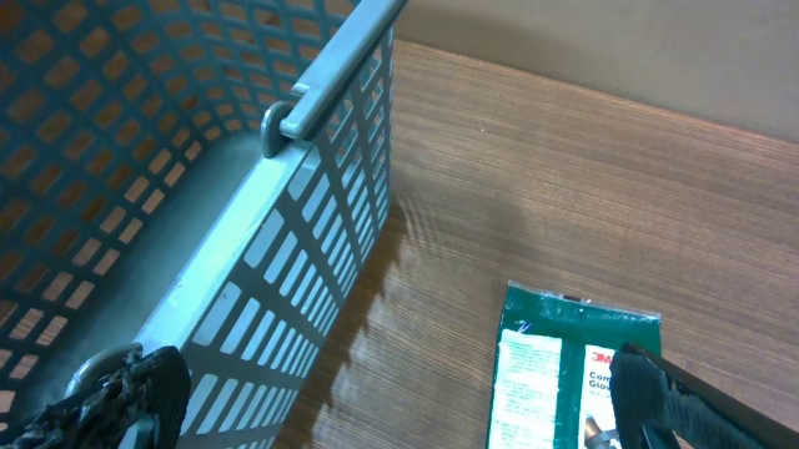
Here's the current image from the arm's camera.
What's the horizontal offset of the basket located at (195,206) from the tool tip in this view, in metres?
Left: 0.226 metres
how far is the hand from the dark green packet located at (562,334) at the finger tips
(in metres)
0.314 metres
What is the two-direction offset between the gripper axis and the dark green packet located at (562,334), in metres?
Right: 0.146 metres, down: 0.177 metres
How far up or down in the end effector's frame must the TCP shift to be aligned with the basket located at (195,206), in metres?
Down: 0.104 metres
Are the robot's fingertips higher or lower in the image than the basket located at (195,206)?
Lower
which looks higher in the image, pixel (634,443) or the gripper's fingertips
The gripper's fingertips
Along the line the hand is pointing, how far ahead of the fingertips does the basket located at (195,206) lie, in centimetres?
33.6 centimetres
